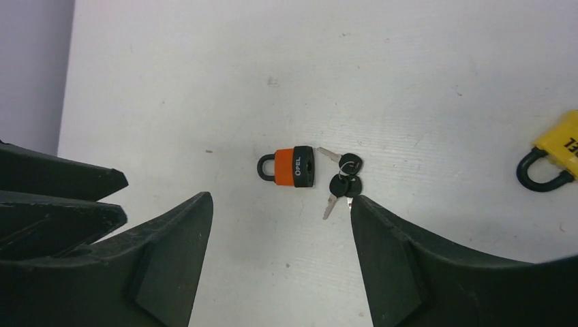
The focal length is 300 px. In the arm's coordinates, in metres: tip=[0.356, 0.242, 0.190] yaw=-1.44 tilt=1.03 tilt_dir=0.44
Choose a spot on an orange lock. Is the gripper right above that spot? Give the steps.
Orange lock: pixel (294, 159)
Spot straight below the gripper: (362, 193)
Error right in the image ≈ -0.068 m
Error up in the image ≈ 0.036 m
Image right, in the arm's axes = (cos(yaw), sin(yaw)) = (cos(-1.44), sin(-1.44)) = (0.130, -0.991)
Image up, in the arm's axes = (-sin(yaw), cos(yaw)) = (0.991, 0.130)
Move = error right × image right + error up × image up = -0.068 × (0.130, -0.991) + 0.036 × (0.991, 0.130) = (0.027, 0.072) m
Goal = tip + move = (0.356, 0.242) + (0.027, 0.072) = (0.383, 0.314) m
Length of the move = √(0.027² + 0.072²) = 0.077 m
Lined up (within 0.02 m)? 0.077 ≥ 0.02, so no
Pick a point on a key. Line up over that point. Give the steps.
Key: pixel (340, 182)
Spot straight below the gripper: (362, 193)
Error right in the image ≈ -0.021 m
Error up in the image ≈ 0.012 m
Image right, in the arm's axes = (cos(yaw), sin(yaw)) = (cos(-1.44), sin(-1.44)) = (0.130, -0.991)
Image up, in the arm's axes = (-sin(yaw), cos(yaw)) = (0.991, 0.130)
Move = error right × image right + error up × image up = -0.021 × (0.130, -0.991) + 0.012 × (0.991, 0.130) = (0.009, 0.022) m
Goal = tip + move = (0.356, 0.242) + (0.009, 0.022) = (0.365, 0.264) m
Length of the move = √(0.009² + 0.022²) = 0.024 m
Lined up before the move (within 0.02 m)? 0.024 ≥ 0.02, so no
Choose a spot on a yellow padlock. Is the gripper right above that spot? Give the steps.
Yellow padlock: pixel (557, 143)
Spot straight below the gripper: (362, 193)
Error right in the image ≈ 0.157 m
Error up in the image ≈ 0.040 m
Image right, in the arm's axes = (cos(yaw), sin(yaw)) = (cos(-1.44), sin(-1.44)) = (0.130, -0.991)
Image up, in the arm's axes = (-sin(yaw), cos(yaw)) = (0.991, 0.130)
Move = error right × image right + error up × image up = 0.157 × (0.130, -0.991) + 0.040 × (0.991, 0.130) = (0.060, -0.150) m
Goal = tip + move = (0.356, 0.242) + (0.060, -0.150) = (0.416, 0.092) m
Length of the move = √(0.060² + (-0.150)²) = 0.162 m
Lined up (within 0.02 m)? 0.162 ≥ 0.02, so no
